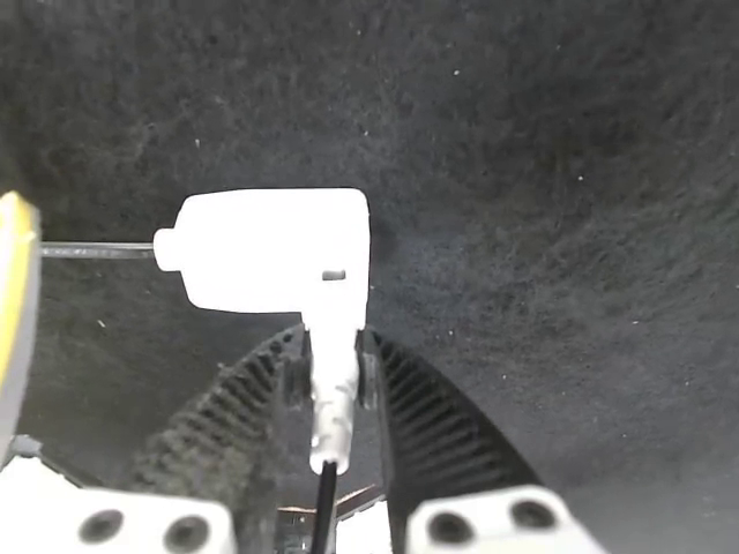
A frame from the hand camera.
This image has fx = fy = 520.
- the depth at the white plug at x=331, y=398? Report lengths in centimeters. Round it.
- Around 12 centimeters.
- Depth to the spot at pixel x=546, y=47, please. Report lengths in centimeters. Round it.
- Around 11 centimeters.
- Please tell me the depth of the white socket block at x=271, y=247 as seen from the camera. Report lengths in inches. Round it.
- Around 5 inches.
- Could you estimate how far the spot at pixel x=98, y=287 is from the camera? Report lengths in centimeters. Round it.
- Around 16 centimeters.
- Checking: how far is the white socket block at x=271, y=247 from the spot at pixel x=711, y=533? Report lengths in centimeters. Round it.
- Around 32 centimeters.
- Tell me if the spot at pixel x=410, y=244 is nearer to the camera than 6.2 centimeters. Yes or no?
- No.
